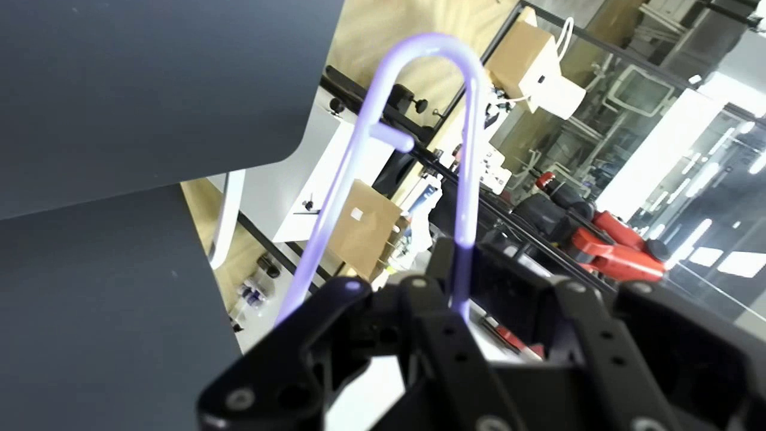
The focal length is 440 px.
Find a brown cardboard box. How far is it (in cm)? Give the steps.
Location: (371, 213)
Edge pixels: (347, 264), (379, 193)
Size in the image = √((379 - 347)² + (264 - 193)²) = 78 px
Physical size ≈ 27.6 cm
Depth = focal length · physical size / size in the image = 440 · 27.6 / 78 = 155.7 cm
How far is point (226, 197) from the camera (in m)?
0.96
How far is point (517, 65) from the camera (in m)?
1.54
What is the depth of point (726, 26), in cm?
445.2
